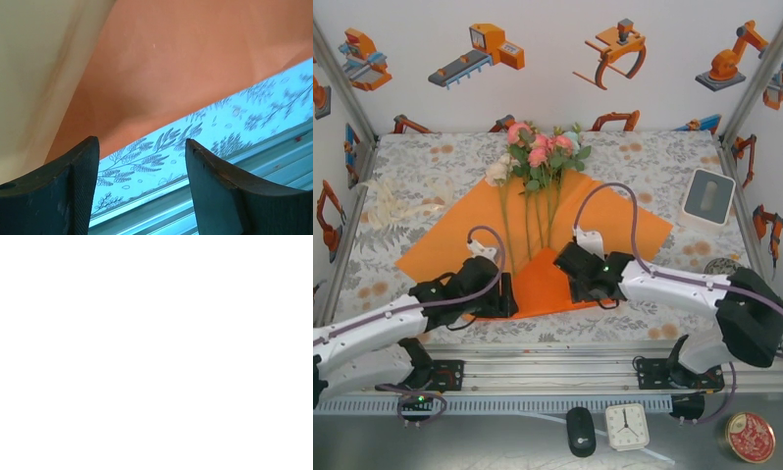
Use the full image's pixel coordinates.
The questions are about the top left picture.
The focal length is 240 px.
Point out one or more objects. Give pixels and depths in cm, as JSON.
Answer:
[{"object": "paper", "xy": [202, 45], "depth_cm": 19.3}]

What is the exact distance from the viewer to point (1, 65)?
13.7 centimetres

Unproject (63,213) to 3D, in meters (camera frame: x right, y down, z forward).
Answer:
(-0.033, 0.034, 0.083)

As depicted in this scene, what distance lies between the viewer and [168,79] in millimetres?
189

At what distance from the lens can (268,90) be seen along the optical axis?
241mm

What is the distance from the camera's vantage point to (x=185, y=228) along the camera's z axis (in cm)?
25.6

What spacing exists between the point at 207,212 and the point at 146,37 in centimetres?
12.4

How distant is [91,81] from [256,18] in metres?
0.151

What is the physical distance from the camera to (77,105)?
6.49 inches

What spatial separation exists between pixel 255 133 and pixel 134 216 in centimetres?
14.6

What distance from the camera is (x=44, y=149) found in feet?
0.539

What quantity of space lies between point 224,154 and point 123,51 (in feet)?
0.477

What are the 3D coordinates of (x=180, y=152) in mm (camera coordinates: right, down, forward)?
(22, 32, 219)

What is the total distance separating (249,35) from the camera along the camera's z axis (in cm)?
21.0

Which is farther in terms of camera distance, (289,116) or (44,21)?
(289,116)

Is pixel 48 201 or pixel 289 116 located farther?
pixel 289 116

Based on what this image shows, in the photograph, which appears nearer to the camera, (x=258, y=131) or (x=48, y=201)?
(x=48, y=201)

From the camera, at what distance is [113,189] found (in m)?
0.200
